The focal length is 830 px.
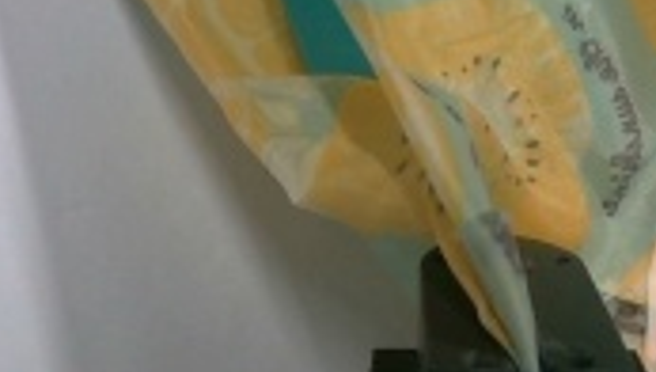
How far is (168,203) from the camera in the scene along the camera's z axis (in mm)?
131

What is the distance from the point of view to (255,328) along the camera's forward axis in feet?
0.409

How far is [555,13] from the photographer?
121 millimetres

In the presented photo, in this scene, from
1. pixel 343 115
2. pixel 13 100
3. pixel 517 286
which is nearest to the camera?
pixel 517 286

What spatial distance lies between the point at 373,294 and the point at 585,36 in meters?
0.050

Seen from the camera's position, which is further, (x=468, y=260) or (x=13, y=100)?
(x=13, y=100)

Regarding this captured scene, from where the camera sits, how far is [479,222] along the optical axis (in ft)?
0.300

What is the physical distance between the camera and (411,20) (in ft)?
0.359

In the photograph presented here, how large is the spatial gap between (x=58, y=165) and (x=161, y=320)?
29mm

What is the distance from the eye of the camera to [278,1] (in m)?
0.124

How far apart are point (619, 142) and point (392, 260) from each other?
0.123ft

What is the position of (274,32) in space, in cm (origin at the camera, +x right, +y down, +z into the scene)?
(-0.7, -2.2, 12.2)

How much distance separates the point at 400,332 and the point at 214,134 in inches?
1.69

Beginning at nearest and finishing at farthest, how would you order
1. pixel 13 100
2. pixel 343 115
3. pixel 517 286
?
pixel 517 286 → pixel 343 115 → pixel 13 100

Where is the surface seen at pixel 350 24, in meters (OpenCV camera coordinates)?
(0.003, -0.020, 0.108)

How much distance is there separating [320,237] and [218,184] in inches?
0.80

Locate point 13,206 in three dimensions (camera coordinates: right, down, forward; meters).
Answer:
(-0.044, 0.003, 0.123)

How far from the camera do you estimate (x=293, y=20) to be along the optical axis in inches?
4.78

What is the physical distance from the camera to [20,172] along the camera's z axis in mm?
126

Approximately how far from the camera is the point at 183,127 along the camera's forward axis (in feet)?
0.441

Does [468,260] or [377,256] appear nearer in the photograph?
[468,260]

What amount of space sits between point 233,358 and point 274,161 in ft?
0.100

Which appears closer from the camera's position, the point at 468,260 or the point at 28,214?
the point at 468,260
